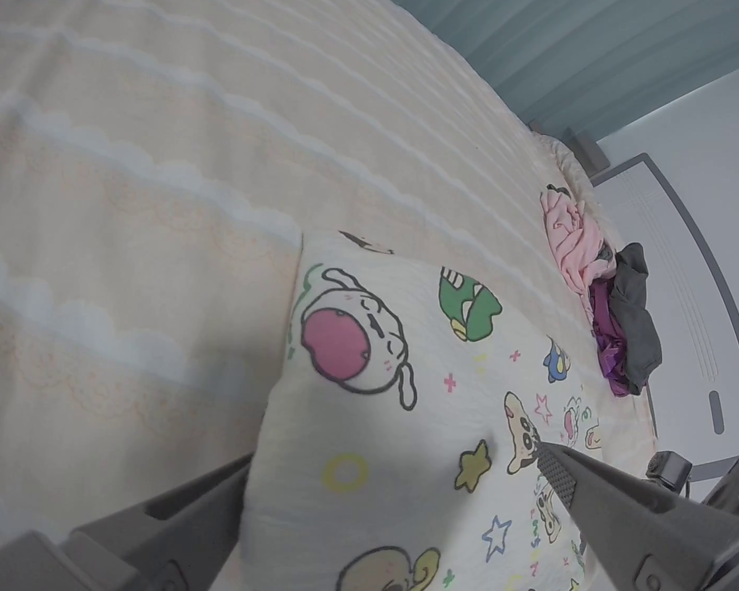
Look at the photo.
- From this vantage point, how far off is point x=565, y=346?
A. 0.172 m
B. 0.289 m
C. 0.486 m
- B.
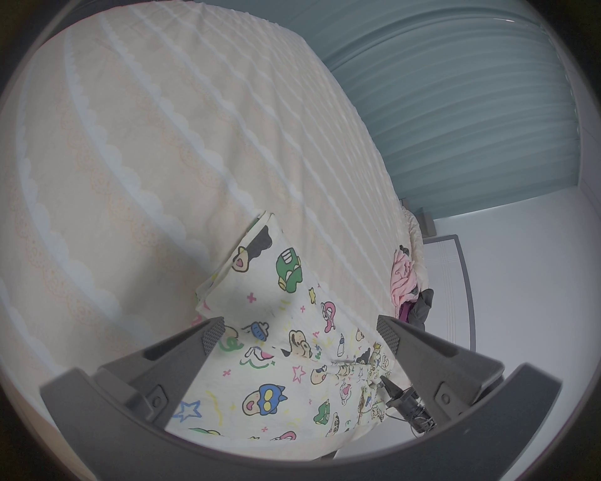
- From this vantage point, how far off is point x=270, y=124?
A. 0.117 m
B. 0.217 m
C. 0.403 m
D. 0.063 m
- B.
